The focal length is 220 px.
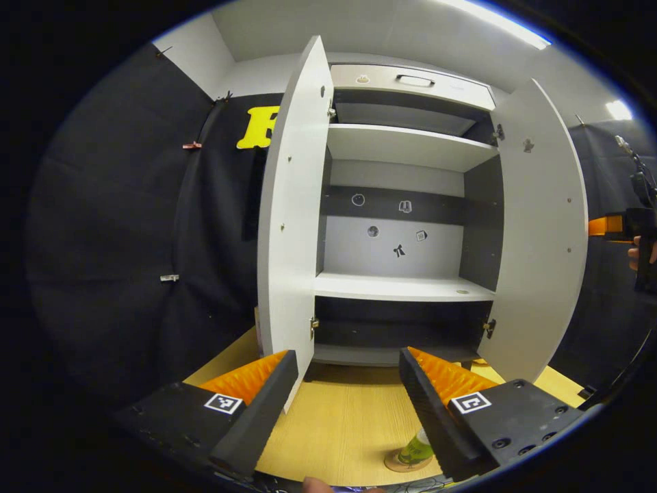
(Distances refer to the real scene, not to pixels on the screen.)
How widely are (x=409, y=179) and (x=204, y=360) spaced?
1.434 meters

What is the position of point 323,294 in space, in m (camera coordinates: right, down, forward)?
(-0.013, 0.123, 0.480)

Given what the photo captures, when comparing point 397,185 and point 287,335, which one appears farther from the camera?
point 397,185

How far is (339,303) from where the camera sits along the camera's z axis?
2.344 ft

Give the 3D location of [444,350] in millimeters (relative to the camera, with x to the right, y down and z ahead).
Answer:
(319, 333, 487)

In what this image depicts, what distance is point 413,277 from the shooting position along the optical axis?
2.216ft

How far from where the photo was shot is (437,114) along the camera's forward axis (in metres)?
0.521

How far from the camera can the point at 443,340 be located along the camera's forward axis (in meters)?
0.545

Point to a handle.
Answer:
(415, 81)

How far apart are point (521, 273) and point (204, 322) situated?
51.74 inches

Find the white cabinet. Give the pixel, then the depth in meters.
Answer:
(404, 287), 0.535 meters

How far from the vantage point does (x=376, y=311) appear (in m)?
0.700

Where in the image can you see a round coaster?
[401,467]

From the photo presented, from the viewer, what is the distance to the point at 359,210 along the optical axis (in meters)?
0.723

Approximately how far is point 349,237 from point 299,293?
0.407 meters

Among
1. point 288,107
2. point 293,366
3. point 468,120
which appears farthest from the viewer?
point 468,120

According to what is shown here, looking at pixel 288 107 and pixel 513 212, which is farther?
pixel 513 212

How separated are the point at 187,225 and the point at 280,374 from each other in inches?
41.22

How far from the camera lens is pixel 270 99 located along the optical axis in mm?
932

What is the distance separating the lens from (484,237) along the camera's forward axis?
0.522 meters
